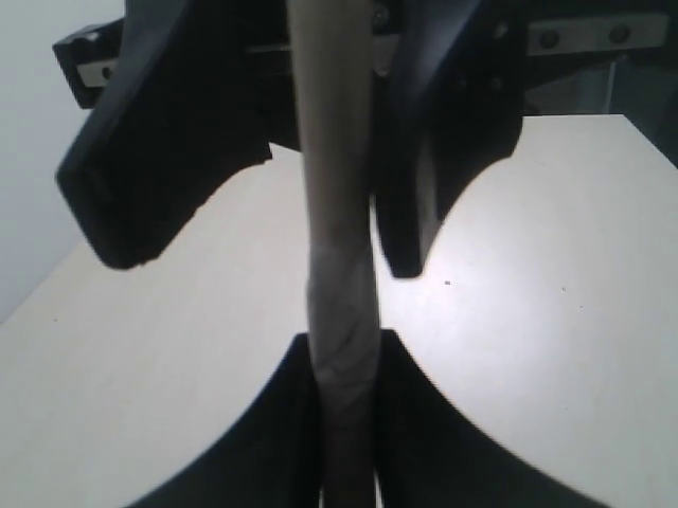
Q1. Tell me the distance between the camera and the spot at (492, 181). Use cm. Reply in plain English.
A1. Its depth is about 64.5 cm.

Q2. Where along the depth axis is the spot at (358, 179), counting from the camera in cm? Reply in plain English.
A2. Somewhere near 7.9 cm.

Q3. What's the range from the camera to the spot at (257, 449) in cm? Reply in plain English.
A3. The camera is 7.3 cm from the spot at (257, 449).

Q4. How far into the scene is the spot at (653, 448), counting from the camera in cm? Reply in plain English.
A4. The camera is 32.3 cm from the spot at (653, 448).

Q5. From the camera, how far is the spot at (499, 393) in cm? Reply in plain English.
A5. 36.8 cm or so.

